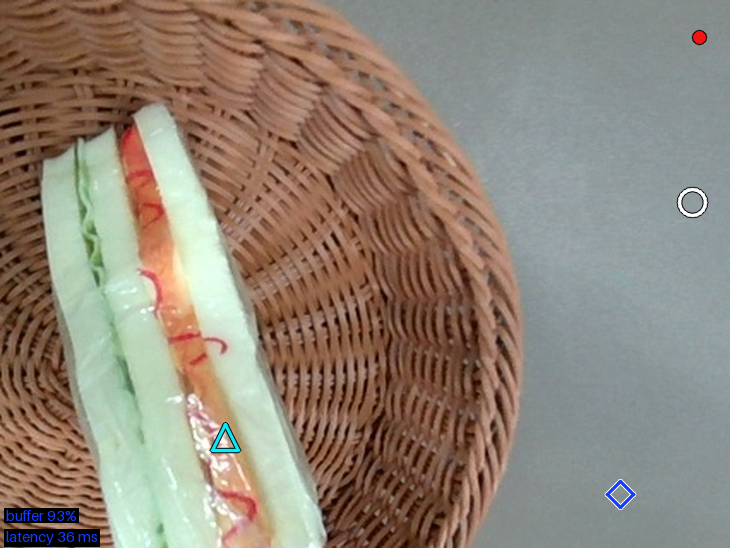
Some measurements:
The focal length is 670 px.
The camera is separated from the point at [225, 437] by sixteen centimetres.
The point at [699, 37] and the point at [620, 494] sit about twenty-one centimetres from each other.
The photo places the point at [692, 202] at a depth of twenty-nine centimetres.
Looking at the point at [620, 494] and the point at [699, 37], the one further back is the point at [620, 494].
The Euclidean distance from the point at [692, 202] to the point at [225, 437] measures twenty-three centimetres.
